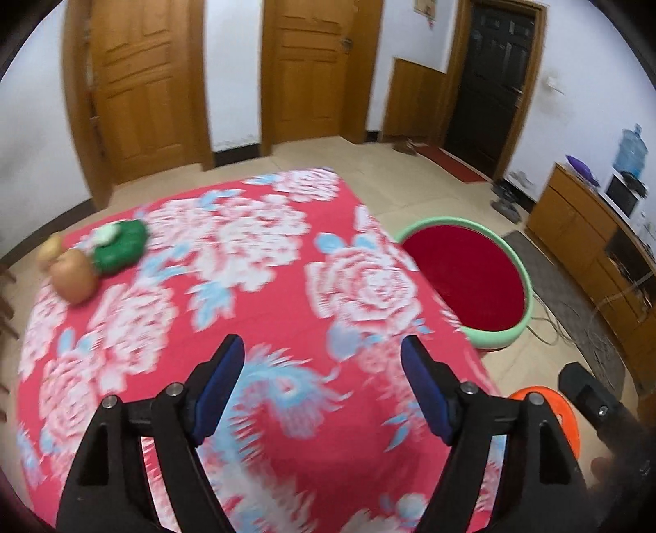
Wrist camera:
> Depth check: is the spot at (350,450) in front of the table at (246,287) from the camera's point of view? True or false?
True
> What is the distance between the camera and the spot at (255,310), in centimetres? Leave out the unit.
22.8
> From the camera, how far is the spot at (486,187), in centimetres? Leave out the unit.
184.3
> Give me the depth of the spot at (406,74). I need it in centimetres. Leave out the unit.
166.6
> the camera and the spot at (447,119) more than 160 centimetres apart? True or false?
True
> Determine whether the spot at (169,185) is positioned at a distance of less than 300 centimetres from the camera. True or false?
True
